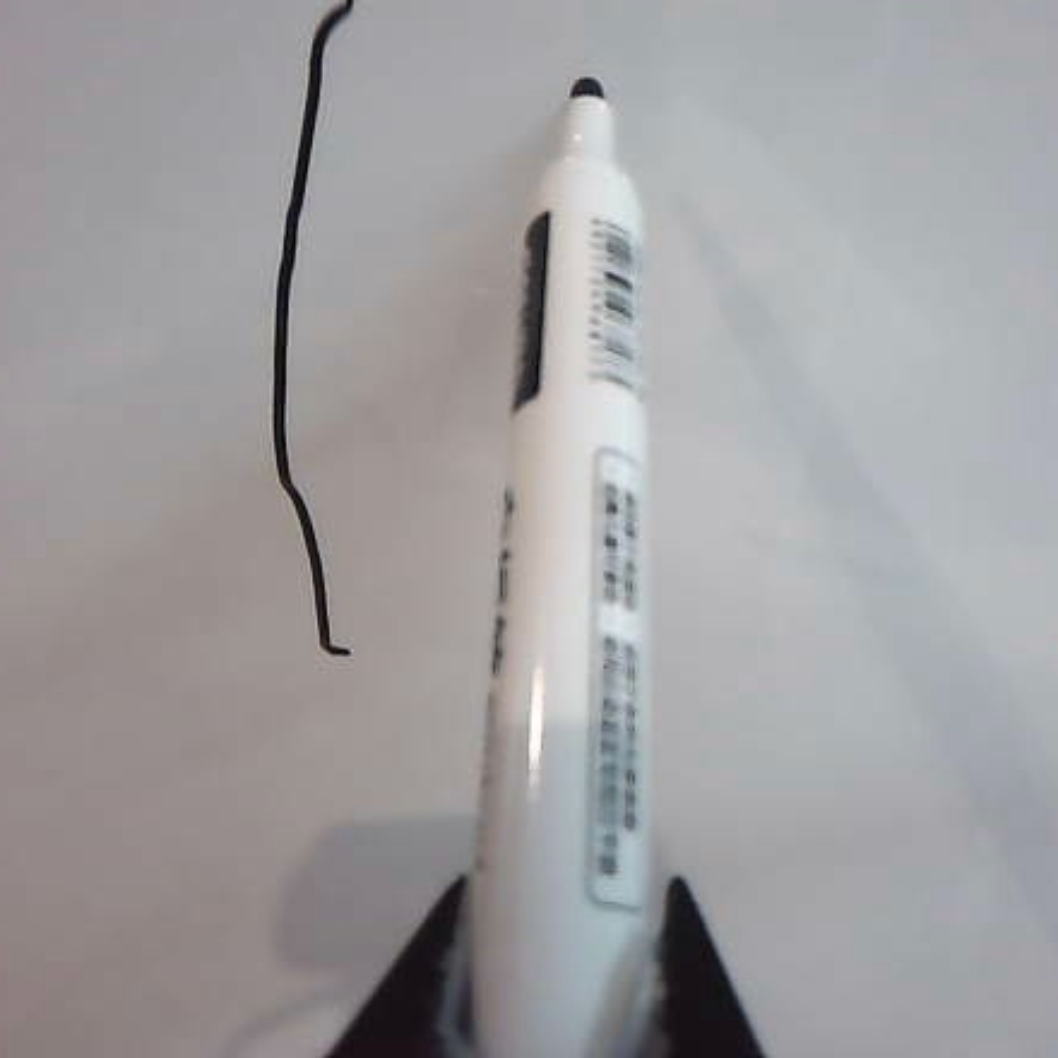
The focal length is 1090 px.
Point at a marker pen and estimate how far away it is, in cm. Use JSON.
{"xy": [561, 864], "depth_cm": 9.1}
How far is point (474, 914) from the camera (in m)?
0.09
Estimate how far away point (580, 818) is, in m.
0.09
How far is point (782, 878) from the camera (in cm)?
21.1
